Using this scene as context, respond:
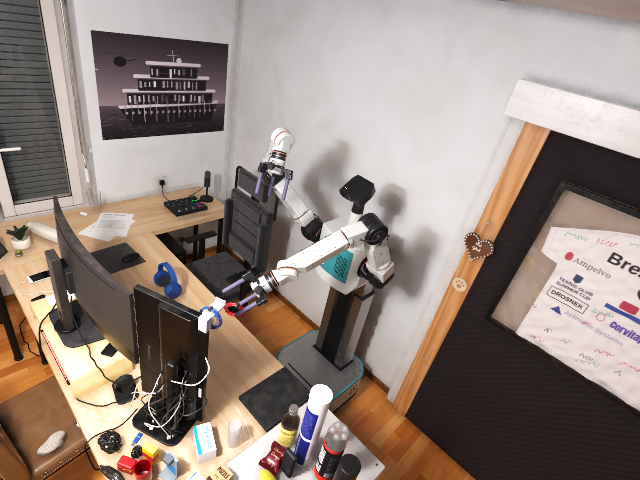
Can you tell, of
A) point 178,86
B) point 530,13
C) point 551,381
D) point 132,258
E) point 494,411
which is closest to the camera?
point 530,13

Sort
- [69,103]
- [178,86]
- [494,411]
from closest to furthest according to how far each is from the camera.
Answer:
[494,411], [69,103], [178,86]

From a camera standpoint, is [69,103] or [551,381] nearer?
[551,381]

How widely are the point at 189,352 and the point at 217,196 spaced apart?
94.30 inches

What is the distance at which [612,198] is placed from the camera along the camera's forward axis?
148.9 centimetres

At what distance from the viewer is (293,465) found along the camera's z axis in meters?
1.332

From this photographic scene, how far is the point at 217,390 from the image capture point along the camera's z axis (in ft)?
5.487

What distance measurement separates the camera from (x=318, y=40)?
2342 mm

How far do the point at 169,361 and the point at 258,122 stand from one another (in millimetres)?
2124

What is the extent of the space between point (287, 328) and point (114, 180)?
5.605 feet

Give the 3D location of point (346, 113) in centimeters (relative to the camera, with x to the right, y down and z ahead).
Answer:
(16.3, -78.0, 234.0)

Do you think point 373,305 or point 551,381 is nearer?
point 551,381

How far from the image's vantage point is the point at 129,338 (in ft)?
4.560

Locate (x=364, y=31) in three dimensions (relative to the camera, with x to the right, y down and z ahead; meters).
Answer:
(0.247, -1.158, 2.108)

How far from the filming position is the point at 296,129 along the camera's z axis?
2678 mm

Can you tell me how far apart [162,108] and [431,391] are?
265.6cm

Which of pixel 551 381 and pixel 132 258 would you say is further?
pixel 132 258

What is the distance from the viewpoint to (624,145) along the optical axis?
1403 mm

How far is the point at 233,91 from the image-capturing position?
120.49 inches

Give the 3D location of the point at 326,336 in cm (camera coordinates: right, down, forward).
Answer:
(4.3, 63.8, 250.9)

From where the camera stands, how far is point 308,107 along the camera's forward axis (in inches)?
100.18

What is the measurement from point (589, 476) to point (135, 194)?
3278 mm

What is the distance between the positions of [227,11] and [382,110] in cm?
146.5
